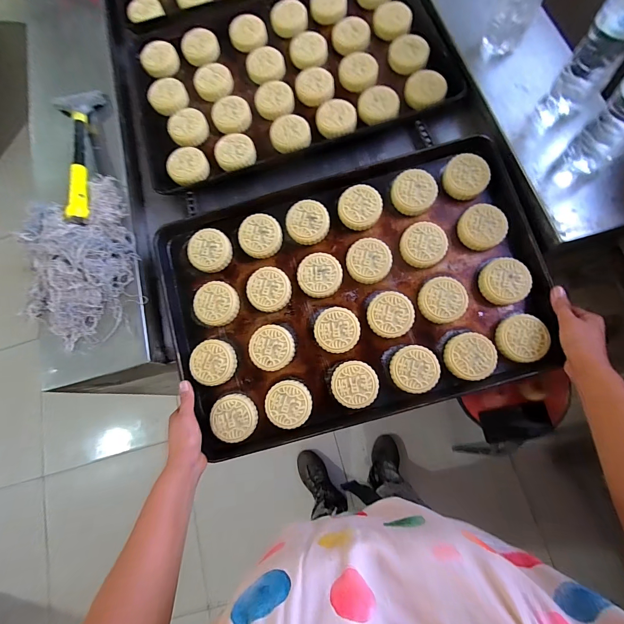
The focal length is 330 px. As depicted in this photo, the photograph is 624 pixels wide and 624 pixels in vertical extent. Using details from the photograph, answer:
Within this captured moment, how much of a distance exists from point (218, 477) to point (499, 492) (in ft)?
3.810

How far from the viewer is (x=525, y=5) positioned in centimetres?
54.5

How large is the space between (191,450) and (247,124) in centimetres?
59.1

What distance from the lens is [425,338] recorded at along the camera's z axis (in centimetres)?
53.1

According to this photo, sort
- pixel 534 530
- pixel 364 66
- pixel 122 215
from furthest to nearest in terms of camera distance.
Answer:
1. pixel 534 530
2. pixel 364 66
3. pixel 122 215

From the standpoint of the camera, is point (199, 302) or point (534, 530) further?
point (534, 530)

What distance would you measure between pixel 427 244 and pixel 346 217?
0.139 meters

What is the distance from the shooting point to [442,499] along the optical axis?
1212mm

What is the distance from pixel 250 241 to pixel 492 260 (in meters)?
0.397

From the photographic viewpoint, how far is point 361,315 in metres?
0.537

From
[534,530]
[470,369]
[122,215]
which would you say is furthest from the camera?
[534,530]

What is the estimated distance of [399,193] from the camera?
549mm

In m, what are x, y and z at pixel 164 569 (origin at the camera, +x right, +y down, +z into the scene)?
(-0.165, 0.286, 0.367)

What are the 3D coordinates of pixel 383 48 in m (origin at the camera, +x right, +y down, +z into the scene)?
(0.142, -0.525, 0.657)

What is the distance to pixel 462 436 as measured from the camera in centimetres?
126.0

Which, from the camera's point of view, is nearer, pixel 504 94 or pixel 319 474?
pixel 504 94

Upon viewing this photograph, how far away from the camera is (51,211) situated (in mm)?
545

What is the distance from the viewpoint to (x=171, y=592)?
14.34 inches

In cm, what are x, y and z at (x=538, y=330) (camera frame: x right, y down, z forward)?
(34.2, 2.8, 49.7)

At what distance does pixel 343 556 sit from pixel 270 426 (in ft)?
0.863

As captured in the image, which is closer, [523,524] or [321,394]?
[321,394]

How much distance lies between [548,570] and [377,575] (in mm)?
169

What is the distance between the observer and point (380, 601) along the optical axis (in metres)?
0.246
